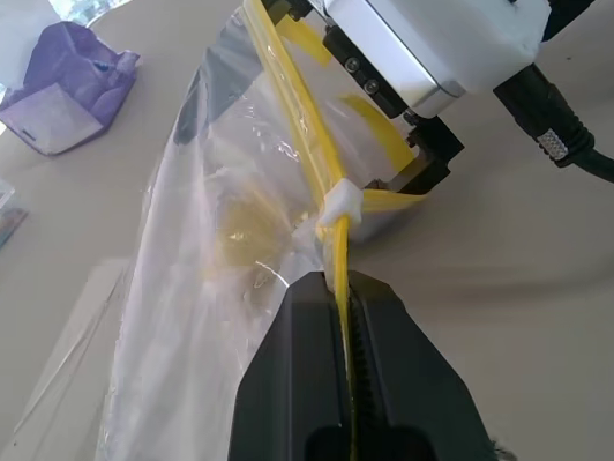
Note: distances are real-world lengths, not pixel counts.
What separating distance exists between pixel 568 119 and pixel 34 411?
0.886 feet

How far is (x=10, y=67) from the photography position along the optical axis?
0.40m

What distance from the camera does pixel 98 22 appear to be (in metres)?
0.72

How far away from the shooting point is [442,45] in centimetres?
10.0

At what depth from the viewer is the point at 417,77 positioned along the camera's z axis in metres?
0.11

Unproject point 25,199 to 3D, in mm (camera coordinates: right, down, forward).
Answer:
(-267, -30, 418)

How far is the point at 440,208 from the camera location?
191mm

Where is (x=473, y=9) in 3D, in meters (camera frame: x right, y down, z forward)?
(0.033, -0.044, 0.094)

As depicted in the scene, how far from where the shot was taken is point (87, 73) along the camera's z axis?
411mm

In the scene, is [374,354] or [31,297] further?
[31,297]

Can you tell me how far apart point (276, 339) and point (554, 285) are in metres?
0.12

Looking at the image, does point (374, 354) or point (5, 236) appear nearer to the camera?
point (374, 354)

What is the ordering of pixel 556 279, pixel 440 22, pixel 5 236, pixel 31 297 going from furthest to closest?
pixel 5 236 → pixel 31 297 → pixel 556 279 → pixel 440 22

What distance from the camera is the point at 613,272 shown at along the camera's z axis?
14.6cm

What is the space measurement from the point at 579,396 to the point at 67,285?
288 millimetres

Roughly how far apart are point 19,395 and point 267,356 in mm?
248

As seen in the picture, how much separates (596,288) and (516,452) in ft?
0.19

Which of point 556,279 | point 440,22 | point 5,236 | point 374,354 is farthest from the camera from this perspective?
point 5,236

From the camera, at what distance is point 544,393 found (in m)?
0.13

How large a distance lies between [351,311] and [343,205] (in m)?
0.03

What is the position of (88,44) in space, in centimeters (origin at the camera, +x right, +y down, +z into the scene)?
(-21.4, -18.2, 43.8)

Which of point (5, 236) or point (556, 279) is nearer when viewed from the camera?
point (556, 279)

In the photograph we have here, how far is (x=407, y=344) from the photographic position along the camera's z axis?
0.07 meters
